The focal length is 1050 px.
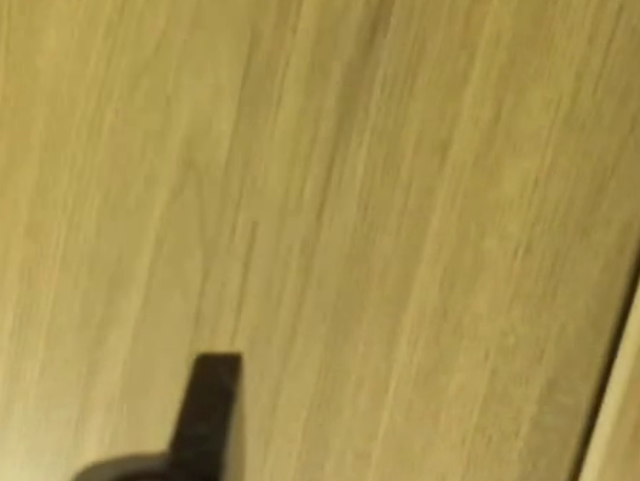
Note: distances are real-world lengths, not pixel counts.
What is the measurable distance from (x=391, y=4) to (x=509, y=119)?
0.141 ft

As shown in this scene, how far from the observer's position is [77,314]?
0.33 meters

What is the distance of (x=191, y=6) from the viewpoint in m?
0.29

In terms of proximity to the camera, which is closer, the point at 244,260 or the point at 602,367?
the point at 602,367

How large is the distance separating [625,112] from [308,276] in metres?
0.09

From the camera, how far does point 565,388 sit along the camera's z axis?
0.856ft

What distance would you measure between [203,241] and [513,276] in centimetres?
9.1

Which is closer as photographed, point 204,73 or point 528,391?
point 528,391

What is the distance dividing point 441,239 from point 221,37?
84mm

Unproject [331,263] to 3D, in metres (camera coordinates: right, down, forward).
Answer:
(0.003, 0.006, 0.284)

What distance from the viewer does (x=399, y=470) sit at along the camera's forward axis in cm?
28.2

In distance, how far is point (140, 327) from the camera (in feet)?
1.03

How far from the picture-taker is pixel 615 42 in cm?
24.7

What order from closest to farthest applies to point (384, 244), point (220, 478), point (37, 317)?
point (220, 478)
point (384, 244)
point (37, 317)

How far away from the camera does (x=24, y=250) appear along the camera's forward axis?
0.33m

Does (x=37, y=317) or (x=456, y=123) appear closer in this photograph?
(x=456, y=123)

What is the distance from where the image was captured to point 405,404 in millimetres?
279

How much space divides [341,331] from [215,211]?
0.165 feet

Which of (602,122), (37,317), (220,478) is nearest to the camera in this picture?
(220,478)

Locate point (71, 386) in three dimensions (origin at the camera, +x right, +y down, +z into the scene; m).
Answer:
(-0.078, 0.046, 0.329)

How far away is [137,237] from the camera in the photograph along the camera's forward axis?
311 mm

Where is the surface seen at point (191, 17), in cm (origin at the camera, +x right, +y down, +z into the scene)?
(-3.6, -6.3, 29.5)

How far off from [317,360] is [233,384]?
14.9 centimetres
